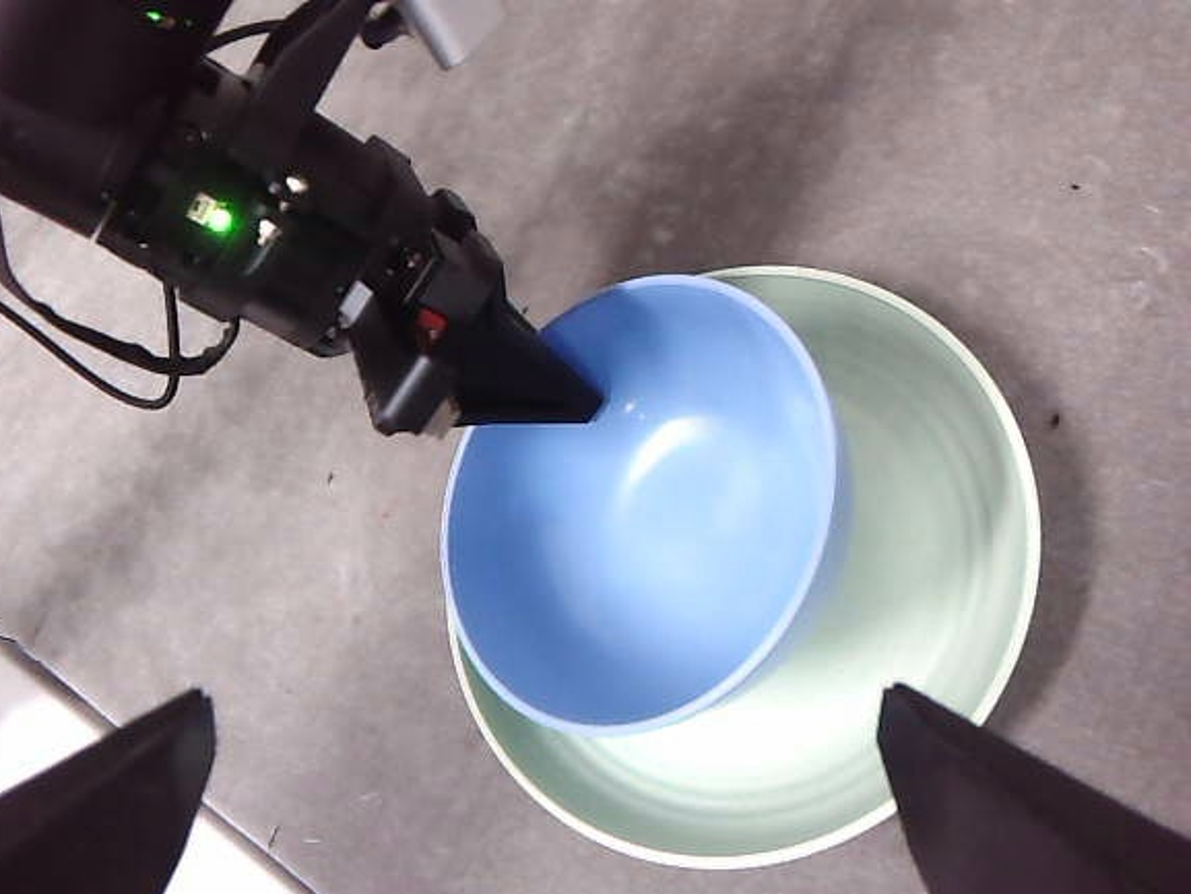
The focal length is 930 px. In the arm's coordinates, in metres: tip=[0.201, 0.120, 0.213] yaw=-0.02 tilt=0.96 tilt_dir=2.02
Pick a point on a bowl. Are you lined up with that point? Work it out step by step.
Bowl: pixel (642, 508)
Spot straight below the gripper: (905, 846)
Error right in the picture ≈ -0.066 m
Error up in the picture ≈ 0.114 m
Picture right, in the arm's axes = (cos(yaw), sin(yaw)) = (cos(-0.02), sin(-0.02)) = (1.000, -0.020)
Picture up, in the arm's axes = (-sin(yaw), cos(yaw)) = (0.020, 1.000)
Move = error right × picture right + error up × picture up = -0.066 × (1.000, -0.020) + 0.114 × (0.020, 1.000) = (-0.064, 0.115) m
Target = tip + move = (0.201, 0.120) + (-0.064, 0.115) = (0.137, 0.235) m
Length of the move = √((-0.064)² + 0.115²) = 0.132 m
Lined up (within 0.02 m)? 0.132 ≥ 0.02, so no
